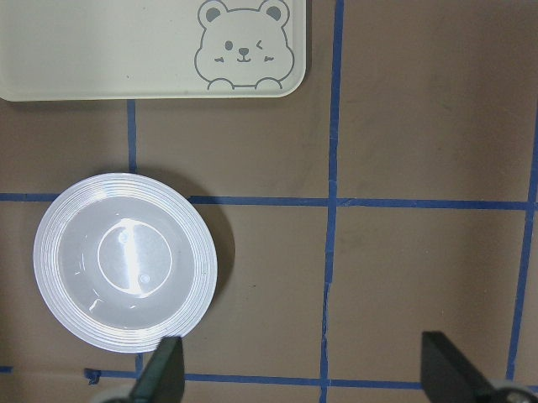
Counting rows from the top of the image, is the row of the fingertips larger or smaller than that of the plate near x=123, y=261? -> larger
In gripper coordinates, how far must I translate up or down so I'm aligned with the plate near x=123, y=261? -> 0.055 m down
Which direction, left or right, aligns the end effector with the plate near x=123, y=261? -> left
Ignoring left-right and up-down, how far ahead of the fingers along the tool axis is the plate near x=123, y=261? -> 0.330 m
